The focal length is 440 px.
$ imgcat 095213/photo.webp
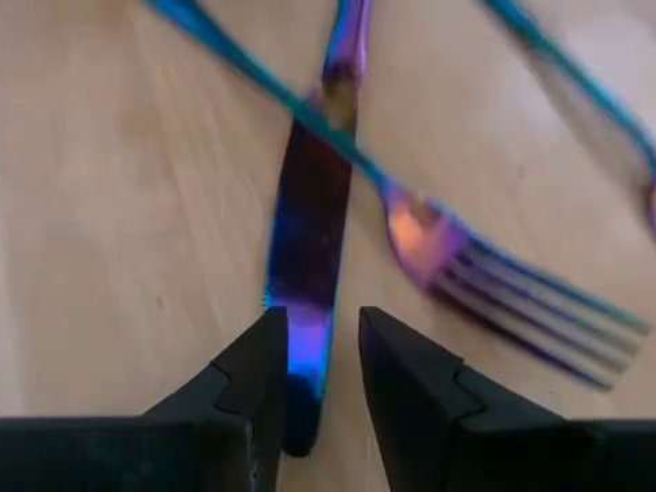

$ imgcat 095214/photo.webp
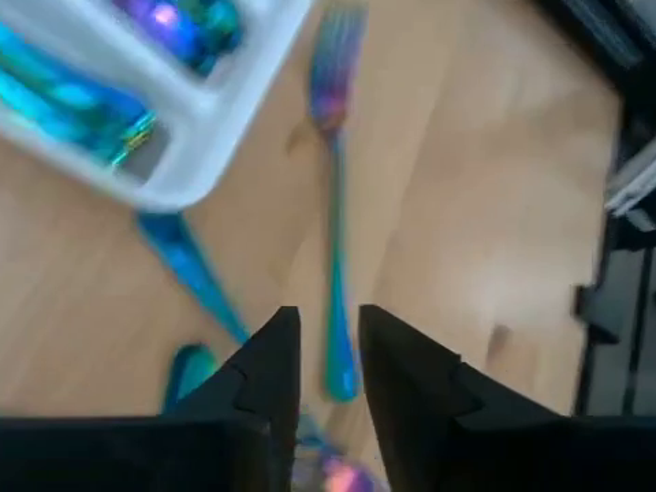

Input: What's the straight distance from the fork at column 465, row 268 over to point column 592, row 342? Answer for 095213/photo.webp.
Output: Approximately 1.6 inches.
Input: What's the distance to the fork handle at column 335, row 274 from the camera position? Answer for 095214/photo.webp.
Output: Approximately 8.9 inches.
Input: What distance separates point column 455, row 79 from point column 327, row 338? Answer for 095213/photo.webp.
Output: Approximately 4.1 inches.
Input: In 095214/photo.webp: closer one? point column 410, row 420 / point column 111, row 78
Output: Point column 410, row 420.
